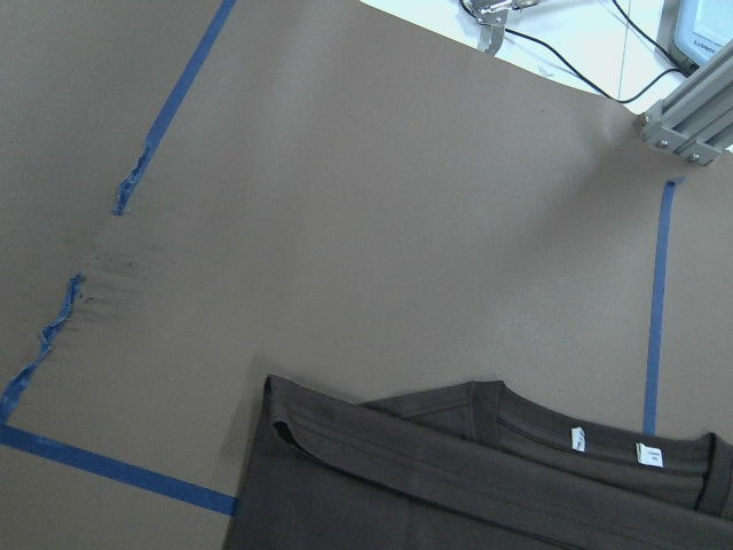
Q: For this image, determine the depth of the point at [575, 120]. [millimeters]
A: 462 millimetres
Q: Say the depth of the point at [111, 172]. [millimeters]
A: 358 millimetres
Q: Let me know the depth of the point at [655, 422]. [millimeters]
A: 382 millimetres
Q: Work out how far the point at [239, 275] is from the camera's viewpoint. [millimeters]
A: 353 millimetres
Q: What is the depth value of the point at [309, 524] in millimeters?
A: 311 millimetres
